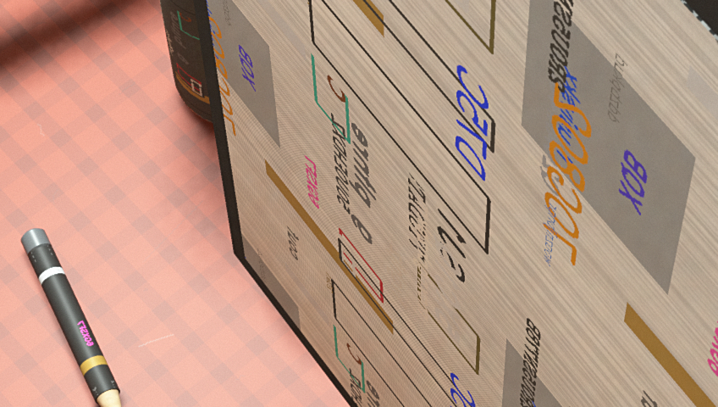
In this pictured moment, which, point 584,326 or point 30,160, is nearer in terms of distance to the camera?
point 584,326

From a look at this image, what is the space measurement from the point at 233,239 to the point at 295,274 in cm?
5.5

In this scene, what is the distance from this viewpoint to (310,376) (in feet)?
2.607

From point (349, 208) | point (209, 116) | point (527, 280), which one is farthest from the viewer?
point (209, 116)

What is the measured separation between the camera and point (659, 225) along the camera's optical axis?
40.5 centimetres

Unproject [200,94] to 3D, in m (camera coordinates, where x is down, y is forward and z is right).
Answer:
(-0.040, 0.828, -0.058)

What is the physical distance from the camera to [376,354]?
63.4 centimetres

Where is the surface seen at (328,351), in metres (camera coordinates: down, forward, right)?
(0.045, 0.684, -0.009)

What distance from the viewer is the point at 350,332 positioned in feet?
2.122

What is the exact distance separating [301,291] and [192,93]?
178 millimetres

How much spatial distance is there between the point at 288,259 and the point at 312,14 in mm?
161

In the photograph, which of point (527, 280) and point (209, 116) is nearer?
point (527, 280)

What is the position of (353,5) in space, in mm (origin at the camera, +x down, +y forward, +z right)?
(-43, 488, -1)

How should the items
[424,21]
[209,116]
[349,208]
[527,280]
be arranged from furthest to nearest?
[209,116] > [349,208] > [527,280] > [424,21]

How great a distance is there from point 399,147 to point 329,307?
0.146 m

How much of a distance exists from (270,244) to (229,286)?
141 mm

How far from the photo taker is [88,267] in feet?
2.685

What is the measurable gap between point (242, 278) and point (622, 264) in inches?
15.55

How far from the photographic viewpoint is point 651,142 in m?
0.388

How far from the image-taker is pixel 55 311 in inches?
31.57

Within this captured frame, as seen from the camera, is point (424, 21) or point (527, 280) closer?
point (424, 21)

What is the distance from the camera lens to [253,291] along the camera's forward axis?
0.812 m

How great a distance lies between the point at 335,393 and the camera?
31.15 inches
